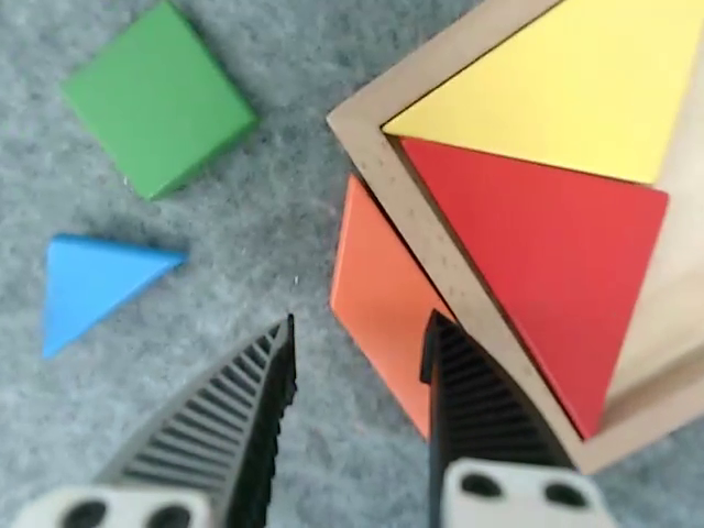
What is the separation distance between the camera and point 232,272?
0.143 m

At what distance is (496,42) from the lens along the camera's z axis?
118 mm

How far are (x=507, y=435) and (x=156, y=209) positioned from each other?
0.350 feet

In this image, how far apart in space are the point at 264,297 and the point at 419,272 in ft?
0.147

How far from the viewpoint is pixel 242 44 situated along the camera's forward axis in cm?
13.1

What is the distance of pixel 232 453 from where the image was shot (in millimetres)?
83

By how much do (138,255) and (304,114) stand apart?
0.058m

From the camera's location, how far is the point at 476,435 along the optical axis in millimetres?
86

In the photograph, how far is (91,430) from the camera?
15.3 cm

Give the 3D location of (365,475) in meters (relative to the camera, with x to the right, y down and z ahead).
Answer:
(0.008, 0.065, 0.151)

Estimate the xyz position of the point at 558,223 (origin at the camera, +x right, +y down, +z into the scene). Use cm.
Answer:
(5.5, -0.9, 12.7)

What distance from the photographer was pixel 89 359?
0.148 m

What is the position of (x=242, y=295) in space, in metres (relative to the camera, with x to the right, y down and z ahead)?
(-0.028, 0.011, 0.144)

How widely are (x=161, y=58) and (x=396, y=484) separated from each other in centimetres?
13.7

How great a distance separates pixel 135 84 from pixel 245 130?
31mm

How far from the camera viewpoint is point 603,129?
120 millimetres

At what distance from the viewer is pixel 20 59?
13.5 centimetres

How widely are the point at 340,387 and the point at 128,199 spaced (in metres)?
0.081
